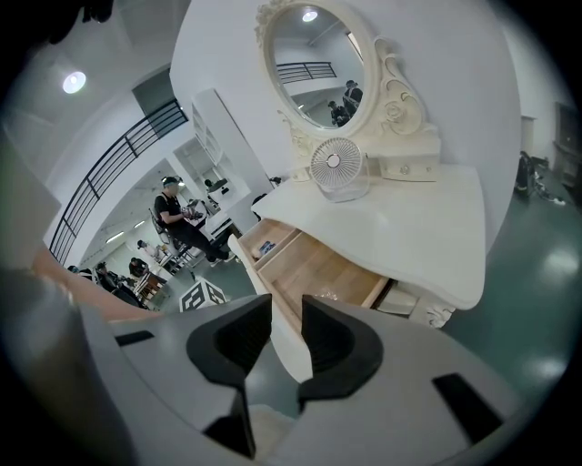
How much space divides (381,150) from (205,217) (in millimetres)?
2979

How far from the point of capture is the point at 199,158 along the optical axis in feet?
10.022

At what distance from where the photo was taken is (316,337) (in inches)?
3.26

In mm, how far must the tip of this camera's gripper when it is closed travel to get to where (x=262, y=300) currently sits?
18

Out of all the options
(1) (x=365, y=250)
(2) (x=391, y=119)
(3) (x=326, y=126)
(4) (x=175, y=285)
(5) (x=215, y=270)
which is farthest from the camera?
(4) (x=175, y=285)

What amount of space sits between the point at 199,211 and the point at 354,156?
2.976 metres

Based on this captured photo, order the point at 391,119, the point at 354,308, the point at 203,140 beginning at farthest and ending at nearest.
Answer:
the point at 203,140
the point at 391,119
the point at 354,308

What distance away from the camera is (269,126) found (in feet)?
2.679

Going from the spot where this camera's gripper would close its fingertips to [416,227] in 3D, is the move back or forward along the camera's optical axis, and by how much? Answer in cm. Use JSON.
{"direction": "forward", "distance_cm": 10.7}

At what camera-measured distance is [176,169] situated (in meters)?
2.658

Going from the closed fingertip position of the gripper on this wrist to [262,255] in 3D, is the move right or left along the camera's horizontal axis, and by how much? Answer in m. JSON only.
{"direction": "left", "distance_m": 0.124}

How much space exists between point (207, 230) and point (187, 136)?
3133mm

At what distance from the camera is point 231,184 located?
8.510ft

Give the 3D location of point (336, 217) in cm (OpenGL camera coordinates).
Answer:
(12.6, 3.8, -36.9)

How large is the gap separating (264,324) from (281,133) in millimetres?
975

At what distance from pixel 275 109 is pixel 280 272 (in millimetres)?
873

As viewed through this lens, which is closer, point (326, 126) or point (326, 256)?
point (326, 256)

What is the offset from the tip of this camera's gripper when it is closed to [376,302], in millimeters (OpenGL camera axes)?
(186, -95, -132)

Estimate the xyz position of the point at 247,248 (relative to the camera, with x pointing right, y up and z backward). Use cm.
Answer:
(-22.8, -9.1, -71.5)

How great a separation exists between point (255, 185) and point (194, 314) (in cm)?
146.8

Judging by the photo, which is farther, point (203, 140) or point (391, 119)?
point (203, 140)

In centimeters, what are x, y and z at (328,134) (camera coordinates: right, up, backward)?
(16.9, 42.8, -52.5)

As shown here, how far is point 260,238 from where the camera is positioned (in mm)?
760

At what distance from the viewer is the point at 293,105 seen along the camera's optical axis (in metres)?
0.561

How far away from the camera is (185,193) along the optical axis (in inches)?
122.92

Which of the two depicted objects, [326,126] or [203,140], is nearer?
[326,126]

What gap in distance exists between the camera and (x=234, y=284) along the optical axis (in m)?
1.687
